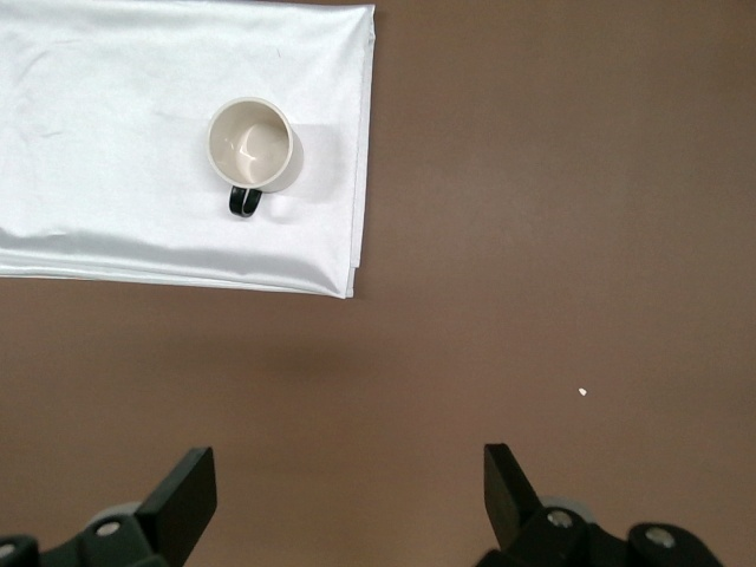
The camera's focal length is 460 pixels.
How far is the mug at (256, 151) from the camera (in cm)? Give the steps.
True size ≈ 10.5 cm
Endpoints: (215, 168), (293, 136)
Size in the image = √((293 − 215)² + (168 − 136)²) = 84 px
Depth = focal length × true size ÷ size in the image = 460 × 10.5 ÷ 84 = 57.5 cm
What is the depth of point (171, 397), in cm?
59.5
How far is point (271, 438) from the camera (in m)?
0.59
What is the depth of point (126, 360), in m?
0.59
